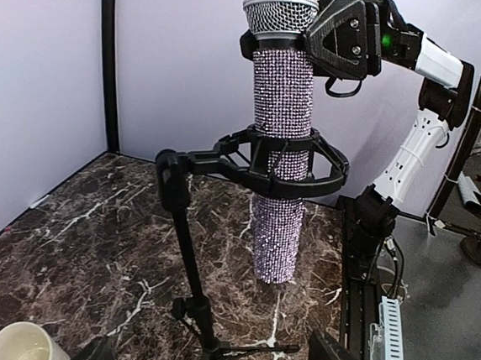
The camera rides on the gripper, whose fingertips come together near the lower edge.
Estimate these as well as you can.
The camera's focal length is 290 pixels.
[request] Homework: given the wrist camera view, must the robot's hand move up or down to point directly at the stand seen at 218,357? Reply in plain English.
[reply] The gripper should go down.
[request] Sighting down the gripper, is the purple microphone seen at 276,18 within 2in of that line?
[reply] No
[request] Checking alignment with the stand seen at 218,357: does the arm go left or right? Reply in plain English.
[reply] Pretty sure it's right.
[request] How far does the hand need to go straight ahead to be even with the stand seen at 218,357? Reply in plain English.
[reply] I'd say 7.1in.
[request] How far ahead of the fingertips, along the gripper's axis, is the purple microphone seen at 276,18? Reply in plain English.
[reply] Estimated 4.8in.
